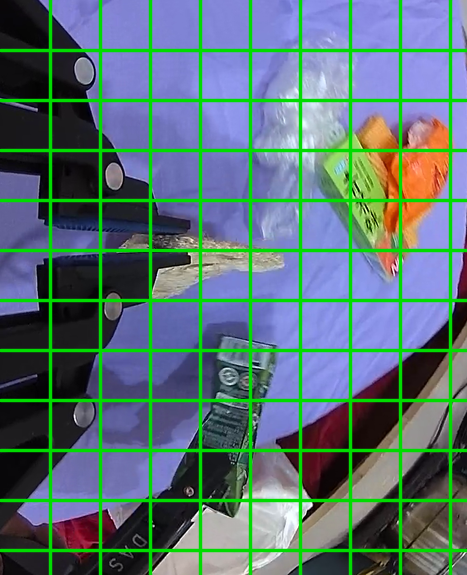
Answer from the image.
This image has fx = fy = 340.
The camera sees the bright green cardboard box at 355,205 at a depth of 25.1 centimetres.
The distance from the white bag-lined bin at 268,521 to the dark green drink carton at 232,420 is 36.8 centimetres.
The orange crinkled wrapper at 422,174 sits 25.0 centimetres from the camera.
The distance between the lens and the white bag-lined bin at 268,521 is 44.0 centimetres.
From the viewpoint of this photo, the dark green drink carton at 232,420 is 20.6 centimetres away.
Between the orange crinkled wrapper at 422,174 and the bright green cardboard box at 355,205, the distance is 7.3 centimetres.
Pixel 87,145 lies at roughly 6.5 centimetres from the camera.
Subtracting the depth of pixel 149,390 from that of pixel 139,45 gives -9.5 centimetres.
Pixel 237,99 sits 20.2 centimetres from the camera.
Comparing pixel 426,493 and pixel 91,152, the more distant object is pixel 426,493.
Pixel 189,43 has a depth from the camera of 17.2 centimetres.
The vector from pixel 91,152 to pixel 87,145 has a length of 0.2 centimetres.
